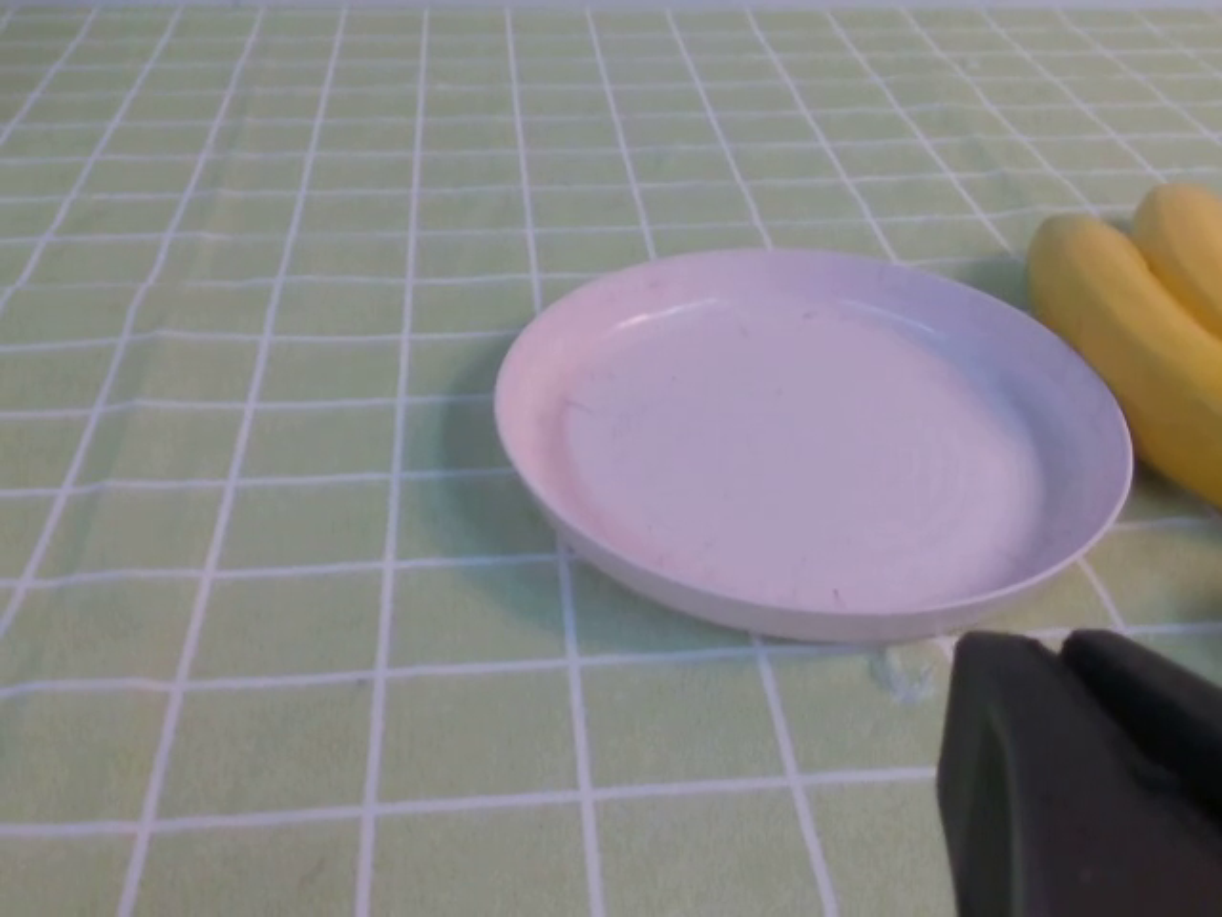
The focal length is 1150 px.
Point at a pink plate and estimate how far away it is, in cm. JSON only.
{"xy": [812, 442], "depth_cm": 36.5}
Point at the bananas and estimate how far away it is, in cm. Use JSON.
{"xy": [1135, 325], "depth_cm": 35.8}
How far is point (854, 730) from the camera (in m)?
0.278
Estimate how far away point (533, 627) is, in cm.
30.4
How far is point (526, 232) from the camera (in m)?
0.486
